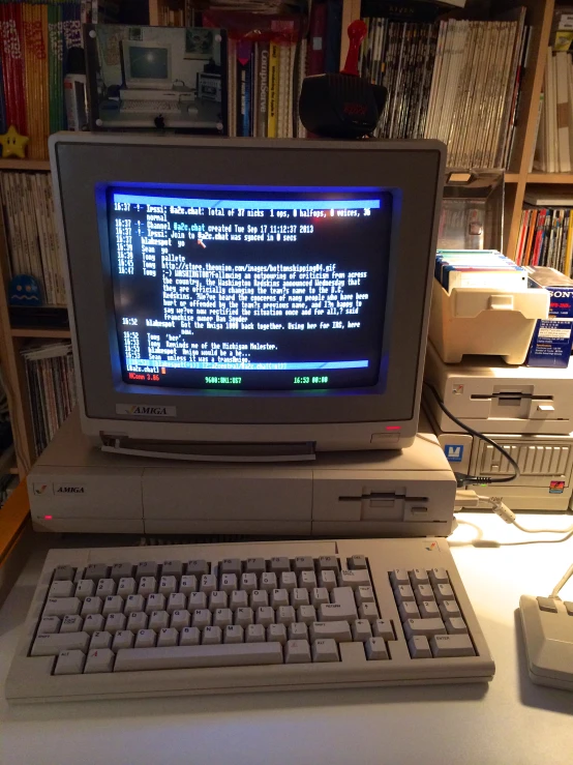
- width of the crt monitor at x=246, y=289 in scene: 376 mm
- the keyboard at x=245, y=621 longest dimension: 427 mm
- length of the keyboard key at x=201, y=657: 153 mm
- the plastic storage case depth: 1097 mm
